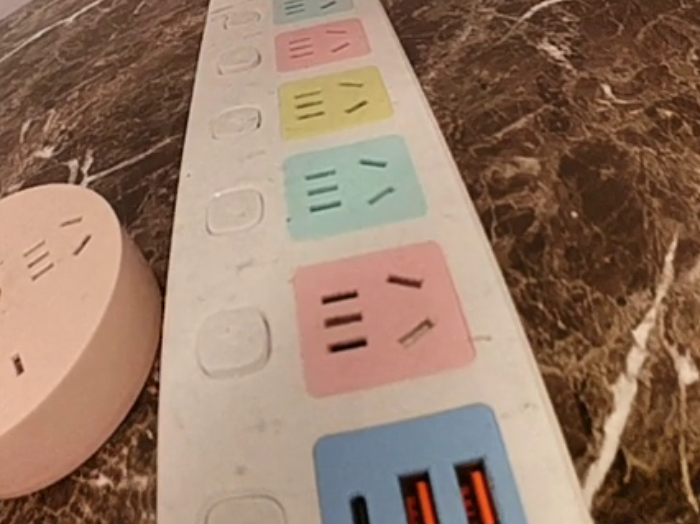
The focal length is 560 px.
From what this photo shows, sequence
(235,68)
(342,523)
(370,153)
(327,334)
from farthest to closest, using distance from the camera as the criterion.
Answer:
(235,68)
(370,153)
(327,334)
(342,523)

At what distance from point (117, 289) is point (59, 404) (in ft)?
0.109

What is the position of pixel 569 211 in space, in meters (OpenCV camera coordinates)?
(0.068, -0.016, 0.166)

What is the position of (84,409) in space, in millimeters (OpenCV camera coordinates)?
(-67, 37, 128)

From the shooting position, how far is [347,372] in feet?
0.305

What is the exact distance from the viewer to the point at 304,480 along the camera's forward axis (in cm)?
8.1

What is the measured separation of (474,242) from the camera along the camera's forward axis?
0.109 metres

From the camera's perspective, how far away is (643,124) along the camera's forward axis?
0.621ft

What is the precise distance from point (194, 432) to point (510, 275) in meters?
0.099

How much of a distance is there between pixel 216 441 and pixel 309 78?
11.9 centimetres

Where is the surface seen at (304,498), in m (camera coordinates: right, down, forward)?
(-0.007, 0.035, 0.078)

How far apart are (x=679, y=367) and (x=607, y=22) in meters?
0.195

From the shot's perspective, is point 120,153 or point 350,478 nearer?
point 350,478

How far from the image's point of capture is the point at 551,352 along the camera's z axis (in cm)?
13.6

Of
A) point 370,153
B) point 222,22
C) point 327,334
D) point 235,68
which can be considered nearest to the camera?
point 327,334

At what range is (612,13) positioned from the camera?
25.1 centimetres

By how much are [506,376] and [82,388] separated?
0.101 m

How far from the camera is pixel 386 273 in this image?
10.7cm

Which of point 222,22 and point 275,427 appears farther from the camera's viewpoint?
point 222,22

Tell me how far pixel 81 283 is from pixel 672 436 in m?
0.155

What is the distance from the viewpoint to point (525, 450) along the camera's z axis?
0.254 feet

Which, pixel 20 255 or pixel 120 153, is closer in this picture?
pixel 20 255

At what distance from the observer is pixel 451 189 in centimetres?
12.2
